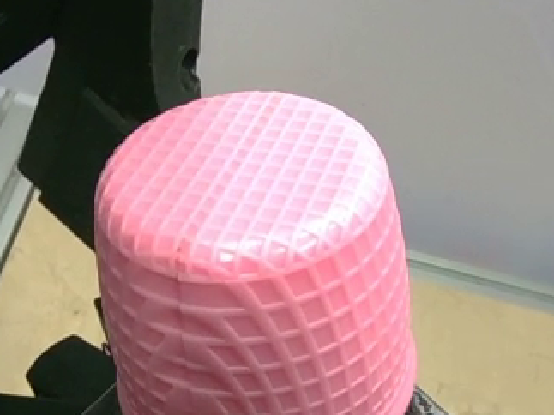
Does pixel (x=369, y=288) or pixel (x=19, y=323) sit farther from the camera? pixel (x=19, y=323)
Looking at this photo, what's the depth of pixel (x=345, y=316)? 8cm
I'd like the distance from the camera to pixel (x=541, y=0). 49cm
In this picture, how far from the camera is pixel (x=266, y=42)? 54cm
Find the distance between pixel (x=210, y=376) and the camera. 8cm
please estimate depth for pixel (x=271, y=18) 53cm
